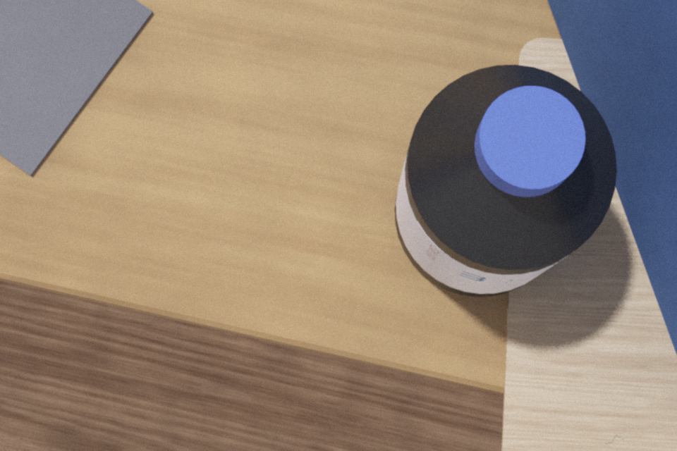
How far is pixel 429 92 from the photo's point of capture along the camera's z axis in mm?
488

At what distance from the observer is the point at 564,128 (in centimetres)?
34.4

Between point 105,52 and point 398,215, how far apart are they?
5.44 inches

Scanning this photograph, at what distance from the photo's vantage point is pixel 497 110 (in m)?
0.344

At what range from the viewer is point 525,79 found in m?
0.378

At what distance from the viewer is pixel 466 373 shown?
471mm

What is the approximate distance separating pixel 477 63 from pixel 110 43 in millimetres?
149

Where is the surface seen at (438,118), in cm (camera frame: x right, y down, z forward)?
(3.1, -3.4, 37.9)

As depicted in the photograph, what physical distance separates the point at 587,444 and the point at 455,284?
0.084 meters

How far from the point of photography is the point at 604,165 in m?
0.377

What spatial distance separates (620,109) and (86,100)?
20.9 centimetres

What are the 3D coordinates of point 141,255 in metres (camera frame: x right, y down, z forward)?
(-0.078, 0.012, 0.479)

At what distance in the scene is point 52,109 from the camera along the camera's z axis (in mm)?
485

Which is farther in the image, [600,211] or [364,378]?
[364,378]

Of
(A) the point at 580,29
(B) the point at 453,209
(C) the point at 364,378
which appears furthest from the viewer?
(C) the point at 364,378

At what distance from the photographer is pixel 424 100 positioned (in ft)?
1.599

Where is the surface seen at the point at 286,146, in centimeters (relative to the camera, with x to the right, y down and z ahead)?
(-2.1, -3.2, 48.5)

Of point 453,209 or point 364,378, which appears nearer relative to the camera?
point 453,209

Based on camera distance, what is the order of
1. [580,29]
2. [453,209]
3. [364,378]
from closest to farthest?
[453,209]
[580,29]
[364,378]

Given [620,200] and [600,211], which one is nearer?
[600,211]

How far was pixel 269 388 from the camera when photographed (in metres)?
1.351

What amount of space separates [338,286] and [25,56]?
157 mm

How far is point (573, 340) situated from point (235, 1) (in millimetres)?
192
